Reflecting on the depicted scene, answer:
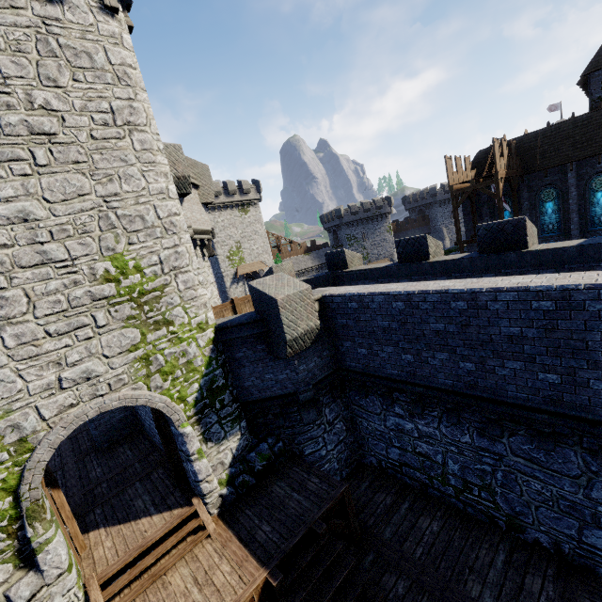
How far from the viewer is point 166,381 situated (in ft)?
25.9

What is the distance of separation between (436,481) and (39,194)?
1283 cm

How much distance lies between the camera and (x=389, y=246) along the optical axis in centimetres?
5894

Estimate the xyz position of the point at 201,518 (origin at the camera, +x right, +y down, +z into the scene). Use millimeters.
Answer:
(-2631, 5773, 7980)

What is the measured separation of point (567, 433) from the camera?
21.1 feet

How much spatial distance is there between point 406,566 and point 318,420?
14.3 feet

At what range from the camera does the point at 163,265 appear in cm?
785

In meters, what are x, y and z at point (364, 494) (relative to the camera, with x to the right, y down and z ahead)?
(2.19, 6.66, 10.37)

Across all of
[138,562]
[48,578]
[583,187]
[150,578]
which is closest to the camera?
[48,578]

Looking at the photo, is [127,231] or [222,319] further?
[222,319]

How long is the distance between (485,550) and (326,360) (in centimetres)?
639

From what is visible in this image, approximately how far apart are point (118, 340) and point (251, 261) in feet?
134

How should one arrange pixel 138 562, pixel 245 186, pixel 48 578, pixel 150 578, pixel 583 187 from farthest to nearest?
pixel 245 186, pixel 583 187, pixel 138 562, pixel 150 578, pixel 48 578

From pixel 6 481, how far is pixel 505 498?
11435mm

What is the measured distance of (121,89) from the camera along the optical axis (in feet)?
23.8

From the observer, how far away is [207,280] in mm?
14742

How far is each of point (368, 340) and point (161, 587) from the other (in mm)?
7742

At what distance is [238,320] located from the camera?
29.2ft

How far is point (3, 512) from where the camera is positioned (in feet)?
19.2

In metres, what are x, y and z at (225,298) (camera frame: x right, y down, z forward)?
(-11.23, -0.35, 44.62)

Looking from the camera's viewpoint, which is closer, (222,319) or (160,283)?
(160,283)

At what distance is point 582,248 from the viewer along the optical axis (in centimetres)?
798

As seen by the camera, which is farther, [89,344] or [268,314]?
[268,314]
